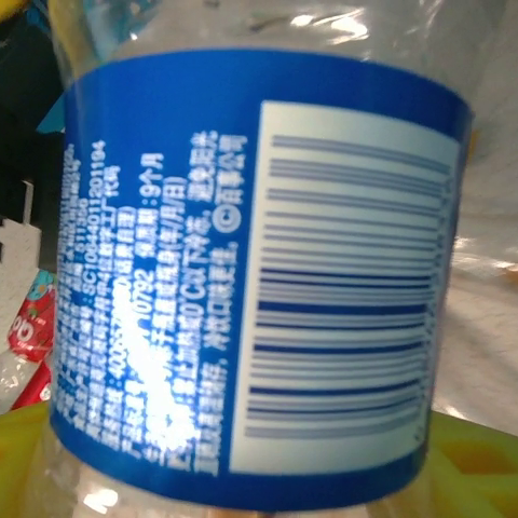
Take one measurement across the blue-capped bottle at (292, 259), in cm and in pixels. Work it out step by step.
Actual size ~ 6.1 cm
Edges: (58, 248), (446, 267)
Apparent size = sqrt((446 - 58)**2 + (267 - 248)**2) = 388 px
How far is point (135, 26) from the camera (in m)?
0.060
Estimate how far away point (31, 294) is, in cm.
41.0
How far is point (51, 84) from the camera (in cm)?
63.6
